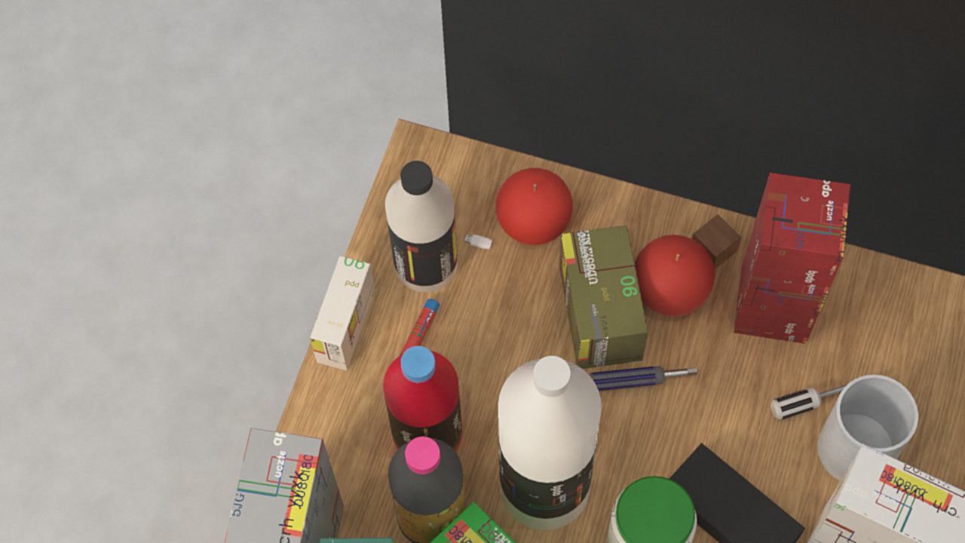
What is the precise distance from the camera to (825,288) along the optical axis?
62.49 inches

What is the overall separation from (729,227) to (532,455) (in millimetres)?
414

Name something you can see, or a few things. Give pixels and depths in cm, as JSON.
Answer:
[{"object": "plug", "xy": [479, 241], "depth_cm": 175.9}, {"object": "cube", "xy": [718, 240], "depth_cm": 172.4}]

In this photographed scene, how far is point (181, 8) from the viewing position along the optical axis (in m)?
2.653

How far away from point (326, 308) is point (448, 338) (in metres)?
0.135

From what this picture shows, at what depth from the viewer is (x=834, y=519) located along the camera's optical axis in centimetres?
145.3

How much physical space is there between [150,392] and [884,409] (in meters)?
1.140

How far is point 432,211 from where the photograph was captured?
1.606 meters

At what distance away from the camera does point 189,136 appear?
255.9 cm

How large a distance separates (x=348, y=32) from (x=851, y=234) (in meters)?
0.909

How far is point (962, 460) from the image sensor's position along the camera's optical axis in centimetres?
166.1

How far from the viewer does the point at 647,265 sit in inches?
66.10

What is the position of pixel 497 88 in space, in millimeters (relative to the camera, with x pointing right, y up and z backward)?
(19, 222, -2057)

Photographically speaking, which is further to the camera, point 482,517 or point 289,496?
point 482,517

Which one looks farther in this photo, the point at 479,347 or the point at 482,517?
the point at 479,347

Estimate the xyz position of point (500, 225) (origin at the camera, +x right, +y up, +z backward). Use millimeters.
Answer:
(19, 48, -1736)

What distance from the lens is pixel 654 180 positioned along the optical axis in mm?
2139

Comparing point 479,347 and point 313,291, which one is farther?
point 313,291
